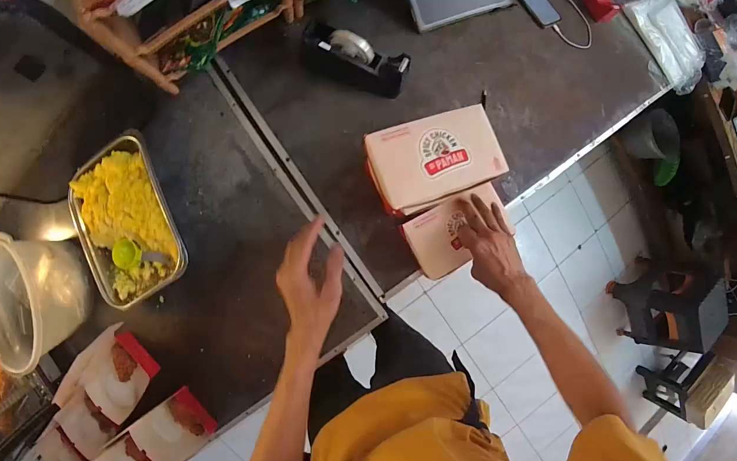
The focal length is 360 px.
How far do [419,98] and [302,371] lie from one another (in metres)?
0.523

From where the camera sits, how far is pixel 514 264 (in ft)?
1.694

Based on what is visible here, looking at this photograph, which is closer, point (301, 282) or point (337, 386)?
point (301, 282)

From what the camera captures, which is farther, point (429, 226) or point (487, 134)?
point (429, 226)

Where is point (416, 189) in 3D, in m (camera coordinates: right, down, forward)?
(0.064, -0.055, 0.478)

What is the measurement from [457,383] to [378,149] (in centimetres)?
38.6

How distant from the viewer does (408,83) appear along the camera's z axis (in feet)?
2.157

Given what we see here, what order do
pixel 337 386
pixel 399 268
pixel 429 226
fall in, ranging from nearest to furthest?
pixel 429 226 → pixel 399 268 → pixel 337 386

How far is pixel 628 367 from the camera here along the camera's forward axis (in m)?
1.689

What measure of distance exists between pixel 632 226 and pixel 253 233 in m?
1.812

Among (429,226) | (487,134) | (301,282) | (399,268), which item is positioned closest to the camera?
(301,282)

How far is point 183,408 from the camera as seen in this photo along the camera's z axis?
1.899 ft

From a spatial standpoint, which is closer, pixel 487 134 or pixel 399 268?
pixel 487 134

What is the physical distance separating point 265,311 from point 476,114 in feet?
1.601

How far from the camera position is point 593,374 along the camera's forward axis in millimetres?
392

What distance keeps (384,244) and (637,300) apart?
61.95 inches

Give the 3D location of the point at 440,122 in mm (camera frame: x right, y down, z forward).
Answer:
(98, -152, 484)

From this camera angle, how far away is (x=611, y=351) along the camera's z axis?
1.692 meters

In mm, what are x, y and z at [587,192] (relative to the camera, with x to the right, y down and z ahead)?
(1102, -225, 1591)

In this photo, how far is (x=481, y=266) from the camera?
1.806ft

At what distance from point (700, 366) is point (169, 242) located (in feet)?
7.907

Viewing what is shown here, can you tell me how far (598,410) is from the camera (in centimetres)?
35.7

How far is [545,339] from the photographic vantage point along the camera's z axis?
1.487 feet
